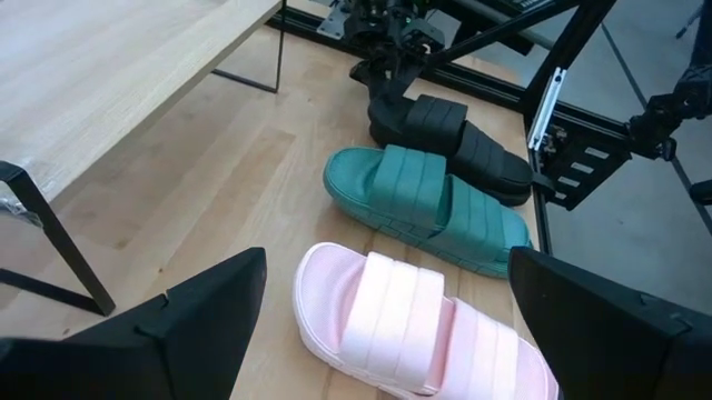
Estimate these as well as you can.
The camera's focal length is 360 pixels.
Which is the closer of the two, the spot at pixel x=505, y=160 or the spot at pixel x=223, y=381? The spot at pixel x=223, y=381
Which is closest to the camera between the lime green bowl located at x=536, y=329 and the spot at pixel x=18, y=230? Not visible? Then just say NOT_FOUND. NOT_FOUND
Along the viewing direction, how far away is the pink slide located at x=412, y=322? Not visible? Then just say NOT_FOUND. 28.5 cm
